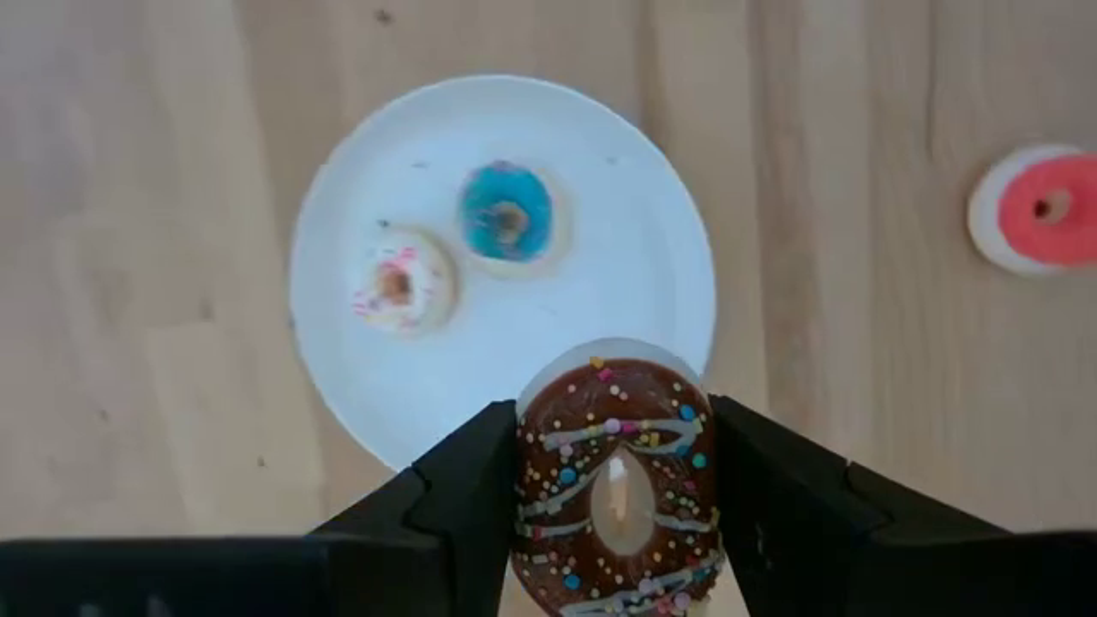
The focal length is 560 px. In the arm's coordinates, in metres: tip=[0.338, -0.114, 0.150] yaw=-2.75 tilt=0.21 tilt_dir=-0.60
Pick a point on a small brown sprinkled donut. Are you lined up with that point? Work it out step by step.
Small brown sprinkled donut: at (616, 485)
Where the gripper would land: (604, 411)
Error right in the image ≈ 0.003 m
Error up in the image ≈ -0.004 m
Image right, in the arm's axes = (cos(yaw), sin(yaw)) = (cos(-2.75), sin(-2.75)) = (-0.924, -0.382)
Image up, in the arm's axes = (-sin(yaw), cos(yaw)) = (0.382, -0.924)
Move = error right × image right + error up × image up = 0.003 × (-0.924, -0.382) + (-0.004) × (0.382, -0.924) = (-0.004, 0.003) m
New position = tip + move = (0.338, -0.114) + (-0.004, 0.003) = (0.334, -0.111) m
Length of the move = √((-0.004)² + 0.003²) = 0.005 m
Lined up (within 0.02 m)? 0.005 < 0.02, so yes
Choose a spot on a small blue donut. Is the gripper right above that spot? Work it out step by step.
Small blue donut: at (509, 213)
Where the gripper would land: (604, 411)
Error right in the image ≈ -0.046 m
Error up in the image ≈ 0.040 m
Image right, in the arm's axes = (cos(yaw), sin(yaw)) = (cos(-2.75), sin(-2.75)) = (-0.924, -0.382)
Image up, in the arm's axes = (-sin(yaw), cos(yaw)) = (0.382, -0.924)
Move = error right × image right + error up × image up = -0.046 × (-0.924, -0.382) + 0.040 × (0.382, -0.924) = (0.058, -0.019) m
New position = tip + move = (0.338, -0.114) + (0.058, -0.019) = (0.396, -0.133) m
Length of the move = √(0.058² + (-0.019)²) = 0.061 m
Lined up (within 0.02 m)? 0.061 ≥ 0.02, so no
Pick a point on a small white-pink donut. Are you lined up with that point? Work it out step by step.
Small white-pink donut: at (403, 285)
Where the gripper would land: (604, 411)
Error right in the image ≈ -0.098 m
Error up in the image ≈ 0.006 m
Image right, in the arm's axes = (cos(yaw), sin(yaw)) = (cos(-2.75), sin(-2.75)) = (-0.924, -0.382)
Image up, in the arm's axes = (-sin(yaw), cos(yaw)) = (0.382, -0.924)
Move = error right × image right + error up × image up = -0.098 × (-0.924, -0.382) + 0.006 × (0.382, -0.924) = (0.093, 0.032) m
New position = tip + move = (0.338, -0.114) + (0.093, 0.032) = (0.431, -0.082) m
Length of the move = √(0.093² + 0.032²) = 0.098 m
Lined up (within 0.02 m)? 0.098 ≥ 0.02, so no
